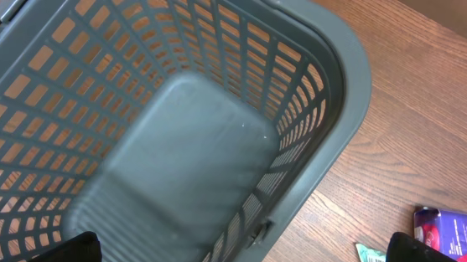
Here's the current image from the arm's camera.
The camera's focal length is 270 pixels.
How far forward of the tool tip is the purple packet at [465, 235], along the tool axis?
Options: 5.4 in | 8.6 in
8.6 in
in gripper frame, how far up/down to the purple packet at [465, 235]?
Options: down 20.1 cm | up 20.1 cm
down 20.1 cm
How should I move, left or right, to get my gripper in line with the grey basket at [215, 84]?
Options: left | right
left
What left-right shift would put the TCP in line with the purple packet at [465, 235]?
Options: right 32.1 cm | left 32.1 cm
right 32.1 cm
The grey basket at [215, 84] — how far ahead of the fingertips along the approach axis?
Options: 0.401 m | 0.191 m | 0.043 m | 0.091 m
0.401 m
